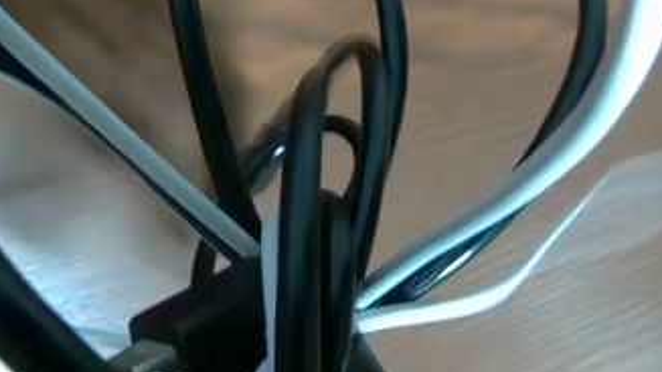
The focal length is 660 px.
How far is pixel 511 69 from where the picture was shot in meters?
0.257

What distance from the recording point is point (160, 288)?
19.3 centimetres

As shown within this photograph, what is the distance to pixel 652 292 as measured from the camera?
0.354 metres

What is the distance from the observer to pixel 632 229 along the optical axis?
0.330m

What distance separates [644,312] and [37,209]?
308mm

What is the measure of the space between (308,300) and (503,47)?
194 mm

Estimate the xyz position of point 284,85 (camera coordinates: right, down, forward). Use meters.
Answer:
(-0.014, -0.031, 0.200)

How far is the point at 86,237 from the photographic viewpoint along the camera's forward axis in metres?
0.176

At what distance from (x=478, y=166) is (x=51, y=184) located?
0.519ft

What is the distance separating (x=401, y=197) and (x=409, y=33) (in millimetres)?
58

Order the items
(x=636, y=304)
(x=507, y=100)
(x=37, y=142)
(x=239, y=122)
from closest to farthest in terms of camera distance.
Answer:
1. (x=37, y=142)
2. (x=239, y=122)
3. (x=507, y=100)
4. (x=636, y=304)

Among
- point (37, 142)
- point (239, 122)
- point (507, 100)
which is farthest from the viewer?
point (507, 100)

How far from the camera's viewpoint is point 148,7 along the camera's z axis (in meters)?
0.171

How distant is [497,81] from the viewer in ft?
0.833

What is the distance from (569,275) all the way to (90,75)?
9.15 inches

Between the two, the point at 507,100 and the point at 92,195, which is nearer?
the point at 92,195

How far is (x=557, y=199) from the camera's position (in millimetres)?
290

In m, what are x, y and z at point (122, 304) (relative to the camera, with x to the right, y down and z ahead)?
(-0.059, 0.034, 0.187)

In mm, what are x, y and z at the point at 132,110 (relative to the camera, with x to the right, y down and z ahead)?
(-54, -21, 175)

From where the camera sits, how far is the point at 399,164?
23.5 cm

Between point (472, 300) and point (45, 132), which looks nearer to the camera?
point (45, 132)

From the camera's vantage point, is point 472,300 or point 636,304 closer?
point 472,300

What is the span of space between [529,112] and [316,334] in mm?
209
